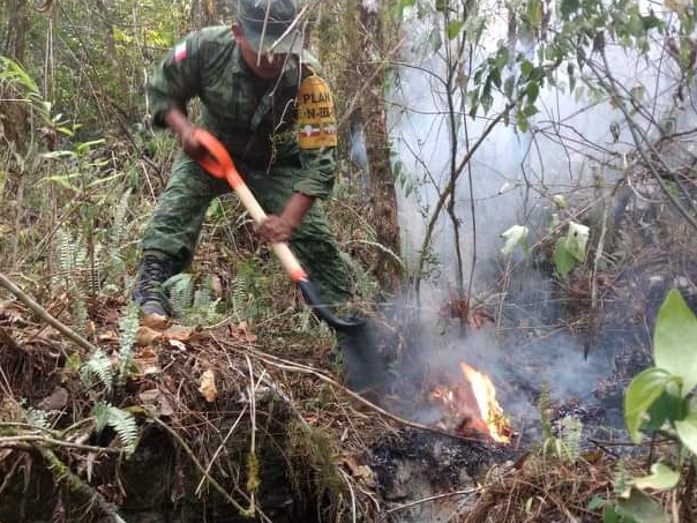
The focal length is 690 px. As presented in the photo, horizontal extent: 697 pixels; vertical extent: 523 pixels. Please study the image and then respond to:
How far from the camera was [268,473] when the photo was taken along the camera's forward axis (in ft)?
9.43

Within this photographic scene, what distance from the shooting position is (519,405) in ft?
12.7

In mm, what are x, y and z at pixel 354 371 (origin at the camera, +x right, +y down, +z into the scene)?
(36, 607, 3816)

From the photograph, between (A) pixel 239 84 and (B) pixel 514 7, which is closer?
(B) pixel 514 7

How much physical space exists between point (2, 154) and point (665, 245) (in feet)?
15.2

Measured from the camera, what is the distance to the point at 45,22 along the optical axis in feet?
19.9

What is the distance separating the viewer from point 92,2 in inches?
261

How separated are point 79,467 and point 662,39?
12.7 feet

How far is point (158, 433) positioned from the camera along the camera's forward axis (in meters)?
2.58

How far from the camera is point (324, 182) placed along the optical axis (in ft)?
12.4

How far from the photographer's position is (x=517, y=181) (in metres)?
4.63

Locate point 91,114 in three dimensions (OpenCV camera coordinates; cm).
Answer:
(-232, -133, 639)

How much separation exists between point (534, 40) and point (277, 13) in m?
1.35

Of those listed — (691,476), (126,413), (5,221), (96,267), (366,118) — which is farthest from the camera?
(366,118)

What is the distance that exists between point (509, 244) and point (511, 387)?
6.13 feet

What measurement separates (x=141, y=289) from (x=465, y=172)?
3029mm

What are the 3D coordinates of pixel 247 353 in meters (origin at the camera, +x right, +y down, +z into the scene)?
(-0.43, 0.39, 2.93)

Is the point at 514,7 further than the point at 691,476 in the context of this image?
Yes

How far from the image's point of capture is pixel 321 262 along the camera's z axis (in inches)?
160

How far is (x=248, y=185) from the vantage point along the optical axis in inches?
166

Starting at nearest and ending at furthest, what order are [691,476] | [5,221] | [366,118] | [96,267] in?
[691,476] < [96,267] < [5,221] < [366,118]

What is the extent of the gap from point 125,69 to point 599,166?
430 centimetres

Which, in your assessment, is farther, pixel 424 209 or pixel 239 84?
pixel 424 209
